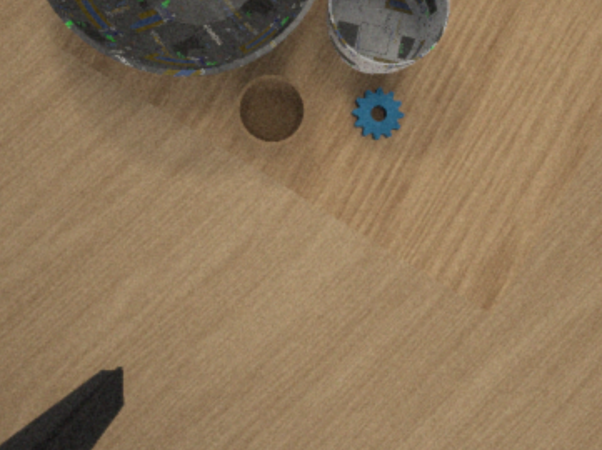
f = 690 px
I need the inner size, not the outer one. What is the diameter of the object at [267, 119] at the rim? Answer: 4.7 centimeters.
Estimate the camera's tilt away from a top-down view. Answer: 4°.
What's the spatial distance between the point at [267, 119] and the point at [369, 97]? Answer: 8.1 centimeters.
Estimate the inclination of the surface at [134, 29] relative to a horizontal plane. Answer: 49°.
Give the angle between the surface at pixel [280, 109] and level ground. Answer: 0°.
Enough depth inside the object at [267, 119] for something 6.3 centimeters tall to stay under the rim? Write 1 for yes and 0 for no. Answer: 0
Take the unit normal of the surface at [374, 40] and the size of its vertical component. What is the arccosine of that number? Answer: 0°.
